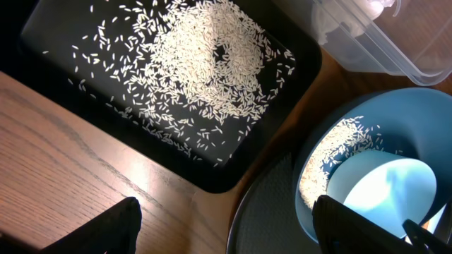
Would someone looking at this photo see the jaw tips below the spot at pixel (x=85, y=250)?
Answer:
No.
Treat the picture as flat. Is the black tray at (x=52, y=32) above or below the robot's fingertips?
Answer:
Above.
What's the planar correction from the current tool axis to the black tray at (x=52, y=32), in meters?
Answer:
Left 0.178 m, up 0.058 m.
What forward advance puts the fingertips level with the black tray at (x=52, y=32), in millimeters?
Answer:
179 mm.
